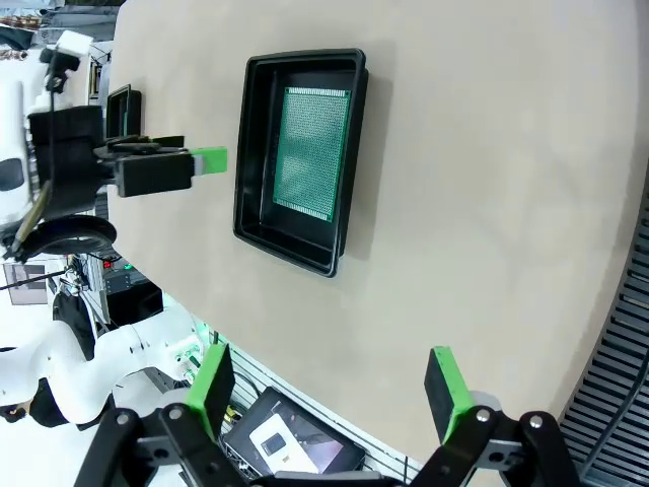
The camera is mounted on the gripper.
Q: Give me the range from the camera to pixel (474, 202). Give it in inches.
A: 9.6 inches
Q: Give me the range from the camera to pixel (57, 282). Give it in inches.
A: 79.6 inches
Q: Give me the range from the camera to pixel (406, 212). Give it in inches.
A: 11.1 inches
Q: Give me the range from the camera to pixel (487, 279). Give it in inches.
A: 9.8 inches
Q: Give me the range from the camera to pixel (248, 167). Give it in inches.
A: 14.1 inches
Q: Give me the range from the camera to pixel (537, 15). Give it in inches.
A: 7.0 inches
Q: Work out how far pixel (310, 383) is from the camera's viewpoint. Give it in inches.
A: 15.8 inches
